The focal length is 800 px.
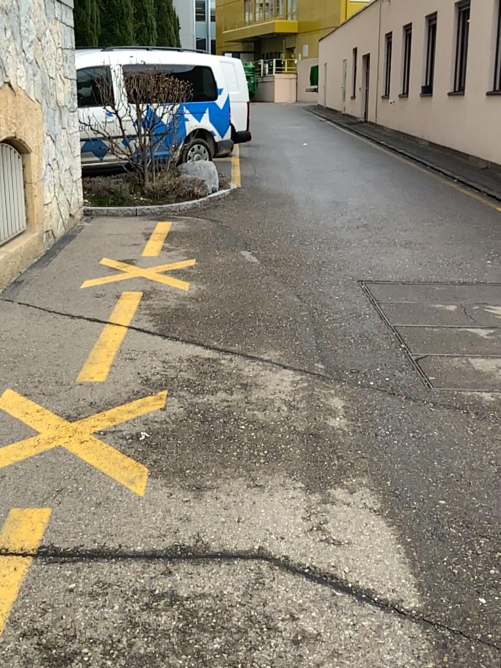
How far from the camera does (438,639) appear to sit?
234 centimetres

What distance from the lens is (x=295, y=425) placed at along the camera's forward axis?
3.69 m

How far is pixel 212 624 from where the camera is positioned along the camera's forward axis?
2.37m

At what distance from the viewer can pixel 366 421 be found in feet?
12.3

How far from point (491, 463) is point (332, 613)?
126cm

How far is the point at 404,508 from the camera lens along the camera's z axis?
302 centimetres

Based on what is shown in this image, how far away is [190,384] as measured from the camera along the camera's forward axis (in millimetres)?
4112

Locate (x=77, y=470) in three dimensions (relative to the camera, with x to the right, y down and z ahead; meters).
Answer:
(-0.69, 0.54, 3.20)

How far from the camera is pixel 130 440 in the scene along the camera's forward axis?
11.3 feet

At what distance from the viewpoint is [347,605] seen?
246cm

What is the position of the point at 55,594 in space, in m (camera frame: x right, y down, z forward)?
(-0.59, 0.79, 2.47)

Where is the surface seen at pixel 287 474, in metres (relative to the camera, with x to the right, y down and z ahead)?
(0.15, 0.56, 3.24)

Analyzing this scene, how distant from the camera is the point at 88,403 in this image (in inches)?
152
